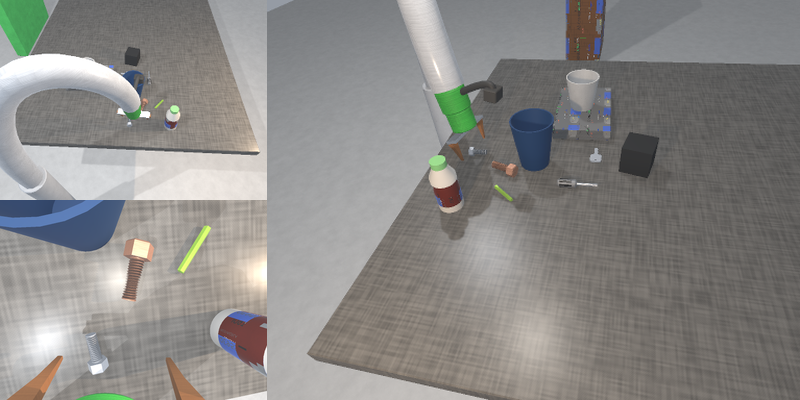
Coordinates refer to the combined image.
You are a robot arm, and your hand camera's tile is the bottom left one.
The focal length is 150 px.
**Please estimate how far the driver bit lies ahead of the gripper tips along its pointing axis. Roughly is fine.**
2 inches.

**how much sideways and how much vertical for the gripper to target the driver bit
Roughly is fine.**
Right: 3 inches, then up: 4 inches.

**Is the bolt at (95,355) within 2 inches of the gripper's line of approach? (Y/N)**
Y.

